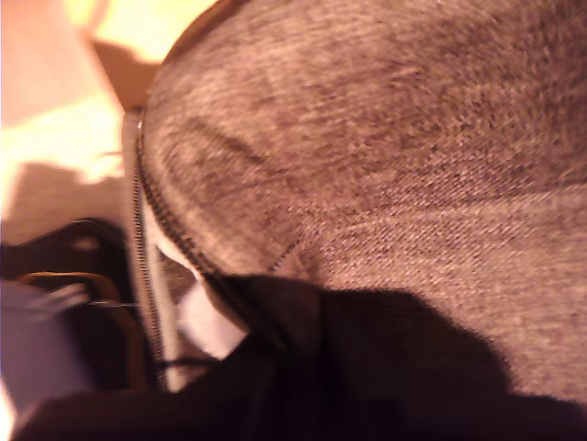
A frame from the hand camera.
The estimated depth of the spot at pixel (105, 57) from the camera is 313 millimetres.
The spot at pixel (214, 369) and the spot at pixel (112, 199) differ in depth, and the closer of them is the spot at pixel (214, 369).
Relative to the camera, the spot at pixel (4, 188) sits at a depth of 930 millimetres.
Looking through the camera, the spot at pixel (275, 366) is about 91 millimetres away.
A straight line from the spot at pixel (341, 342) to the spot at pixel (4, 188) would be 1073 millimetres long.
